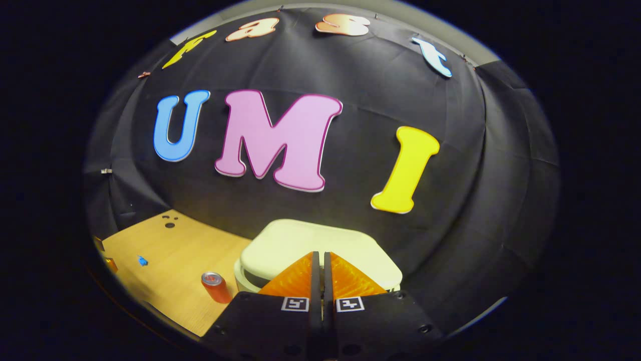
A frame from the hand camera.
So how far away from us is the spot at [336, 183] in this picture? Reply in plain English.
Roughly 49.1cm from the viewpoint.
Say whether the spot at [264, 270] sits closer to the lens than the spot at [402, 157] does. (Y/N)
Y
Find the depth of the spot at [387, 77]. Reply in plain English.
Looks like 37.2cm.
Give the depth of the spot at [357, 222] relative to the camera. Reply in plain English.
It's 53.3cm away.
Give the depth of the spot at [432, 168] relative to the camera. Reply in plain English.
It's about 45.4cm away.
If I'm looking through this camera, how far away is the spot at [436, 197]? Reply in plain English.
48.4cm or so.
